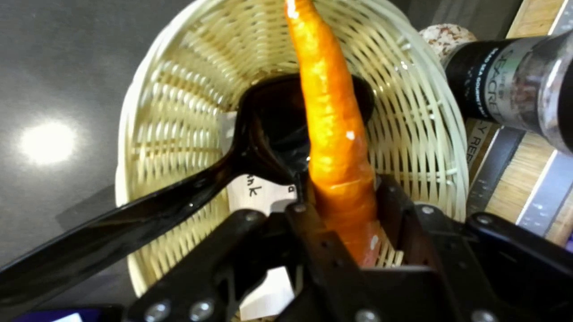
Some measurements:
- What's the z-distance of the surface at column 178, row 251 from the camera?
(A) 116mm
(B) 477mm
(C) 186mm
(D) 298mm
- (C)
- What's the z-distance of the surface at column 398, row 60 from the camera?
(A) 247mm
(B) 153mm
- (B)
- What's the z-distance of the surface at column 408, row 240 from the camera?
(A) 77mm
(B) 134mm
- (B)
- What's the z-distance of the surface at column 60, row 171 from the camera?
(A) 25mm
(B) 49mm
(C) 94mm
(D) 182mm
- (D)
